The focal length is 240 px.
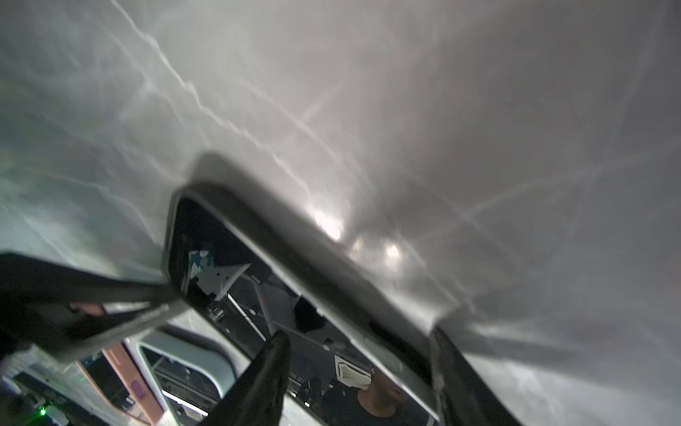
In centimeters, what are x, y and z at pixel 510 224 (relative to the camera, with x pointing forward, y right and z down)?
(7.2, 4.7, 0.5)

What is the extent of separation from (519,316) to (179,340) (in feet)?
0.642

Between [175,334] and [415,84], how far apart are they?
208 mm

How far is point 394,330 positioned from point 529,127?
0.275 feet

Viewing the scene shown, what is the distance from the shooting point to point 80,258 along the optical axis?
0.545 ft

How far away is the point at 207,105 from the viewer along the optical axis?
88 millimetres

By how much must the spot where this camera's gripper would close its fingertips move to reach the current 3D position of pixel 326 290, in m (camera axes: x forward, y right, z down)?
(0.005, -0.011, -0.017)

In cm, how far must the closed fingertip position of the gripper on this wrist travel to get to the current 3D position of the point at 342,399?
5.0

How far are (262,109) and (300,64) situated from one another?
2.0 centimetres

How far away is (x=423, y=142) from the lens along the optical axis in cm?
7.1

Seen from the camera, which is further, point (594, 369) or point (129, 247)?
point (129, 247)

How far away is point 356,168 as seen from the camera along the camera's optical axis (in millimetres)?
80

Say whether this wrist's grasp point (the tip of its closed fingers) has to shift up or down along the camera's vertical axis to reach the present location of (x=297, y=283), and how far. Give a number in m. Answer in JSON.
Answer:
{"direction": "up", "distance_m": 0.021}

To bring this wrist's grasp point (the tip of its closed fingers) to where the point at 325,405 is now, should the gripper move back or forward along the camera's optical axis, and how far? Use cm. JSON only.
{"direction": "forward", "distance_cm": 3.2}

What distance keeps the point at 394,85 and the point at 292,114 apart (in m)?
0.035

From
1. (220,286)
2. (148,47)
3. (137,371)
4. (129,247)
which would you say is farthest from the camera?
(137,371)

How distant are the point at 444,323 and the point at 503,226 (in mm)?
43

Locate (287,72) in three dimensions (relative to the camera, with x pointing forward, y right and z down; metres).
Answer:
(0.075, -0.022, -0.039)

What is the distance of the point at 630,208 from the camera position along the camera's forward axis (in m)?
0.061

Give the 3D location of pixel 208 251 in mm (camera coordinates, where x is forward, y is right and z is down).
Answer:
(116, -72, 21)

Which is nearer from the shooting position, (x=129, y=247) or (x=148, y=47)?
(x=148, y=47)

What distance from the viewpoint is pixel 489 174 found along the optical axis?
0.224ft

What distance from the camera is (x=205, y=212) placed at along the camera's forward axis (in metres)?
0.106

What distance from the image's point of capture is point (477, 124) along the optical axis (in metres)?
0.065

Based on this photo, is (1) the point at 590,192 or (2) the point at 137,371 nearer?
(1) the point at 590,192

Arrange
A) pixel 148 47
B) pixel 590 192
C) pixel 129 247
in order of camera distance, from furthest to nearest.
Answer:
pixel 129 247 > pixel 148 47 > pixel 590 192

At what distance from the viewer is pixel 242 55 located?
7.7 cm
